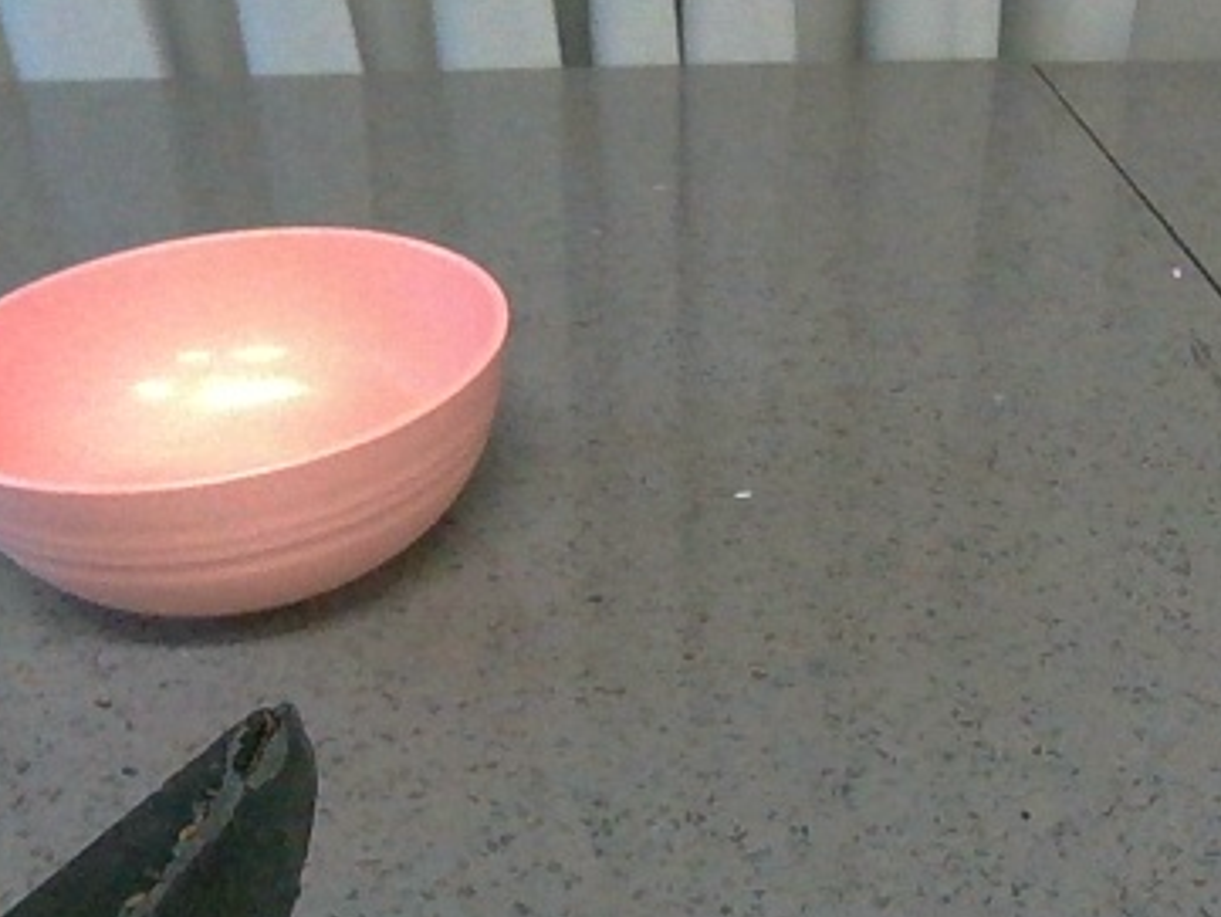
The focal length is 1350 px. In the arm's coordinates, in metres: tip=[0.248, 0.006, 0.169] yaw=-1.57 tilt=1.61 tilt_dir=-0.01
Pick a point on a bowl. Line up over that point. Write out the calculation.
Bowl: at (208, 421)
Going straight down, the gripper lands: below the picture
Gap right in the picture ≈ -0.148 m
Gap up in the picture ≈ 0.249 m
Picture right, in the arm's axes = (cos(yaw), sin(yaw)) = (cos(-1.57), sin(-1.57)) = (0.001, -1.000)
Picture up, in the arm's axes = (-sin(yaw), cos(yaw)) = (1.000, 0.001)
Move = gap right × picture right + gap up × picture up = -0.148 × (0.001, -1.000) + 0.249 × (1.000, 0.001) = (0.249, 0.148) m
Goal = tip + move = (0.248, 0.006) + (0.249, 0.148) = (0.497, 0.154) m
Length of the move = √(0.249² + 0.148²) = 0.290 m
Lined up before the move (within 0.02 m)? 0.290 ≥ 0.02, so no
